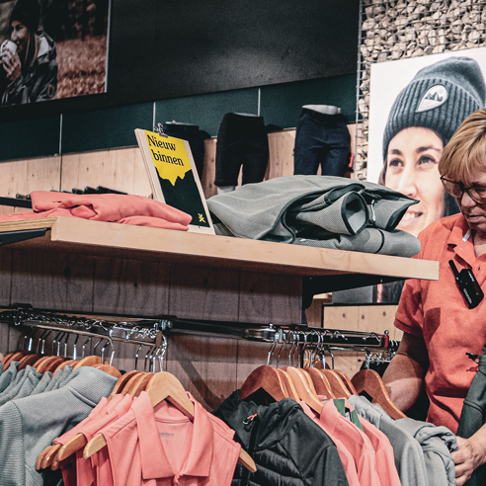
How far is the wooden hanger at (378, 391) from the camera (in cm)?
242.0
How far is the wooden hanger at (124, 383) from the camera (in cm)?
198.1
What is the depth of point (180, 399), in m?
1.923
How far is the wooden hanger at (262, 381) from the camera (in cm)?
222.3
